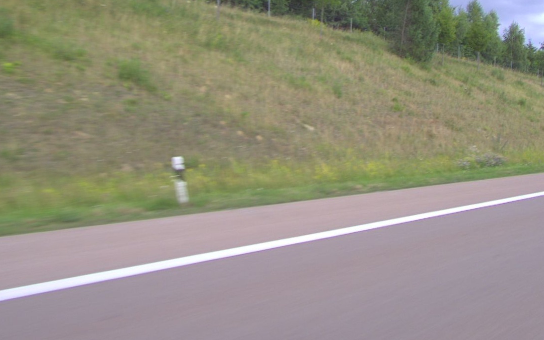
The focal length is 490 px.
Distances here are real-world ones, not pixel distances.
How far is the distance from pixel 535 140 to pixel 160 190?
3020 cm

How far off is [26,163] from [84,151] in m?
1.57

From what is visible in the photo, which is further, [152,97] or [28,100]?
[152,97]

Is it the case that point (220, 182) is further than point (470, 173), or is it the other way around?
point (470, 173)

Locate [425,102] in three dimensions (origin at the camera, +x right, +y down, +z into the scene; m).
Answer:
(9.95, -4.22, 31.89)

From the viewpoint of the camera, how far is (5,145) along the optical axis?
12.3m

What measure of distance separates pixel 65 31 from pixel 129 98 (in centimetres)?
591

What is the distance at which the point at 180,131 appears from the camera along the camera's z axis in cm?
1621

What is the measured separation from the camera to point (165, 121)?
53.8 ft

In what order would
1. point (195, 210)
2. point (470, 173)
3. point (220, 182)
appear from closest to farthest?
point (195, 210) < point (220, 182) < point (470, 173)

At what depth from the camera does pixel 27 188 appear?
10.5m

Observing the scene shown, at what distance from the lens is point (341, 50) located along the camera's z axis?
35.3 metres

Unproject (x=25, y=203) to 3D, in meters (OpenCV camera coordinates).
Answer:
(-4.80, 0.62, 9.59)

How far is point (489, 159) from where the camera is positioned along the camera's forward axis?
74.1 ft

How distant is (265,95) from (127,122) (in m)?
8.01

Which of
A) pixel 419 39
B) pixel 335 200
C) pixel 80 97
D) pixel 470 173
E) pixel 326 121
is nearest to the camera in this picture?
pixel 335 200

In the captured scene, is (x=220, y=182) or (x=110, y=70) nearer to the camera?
(x=220, y=182)

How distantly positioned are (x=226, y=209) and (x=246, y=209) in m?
0.50

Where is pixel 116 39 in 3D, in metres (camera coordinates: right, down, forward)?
(-6.85, -5.53, 21.38)

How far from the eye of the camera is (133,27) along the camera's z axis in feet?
76.4

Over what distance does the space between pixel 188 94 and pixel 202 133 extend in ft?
10.0

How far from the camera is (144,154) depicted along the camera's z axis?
14.2 meters

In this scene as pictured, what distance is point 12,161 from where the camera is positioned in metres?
11.8
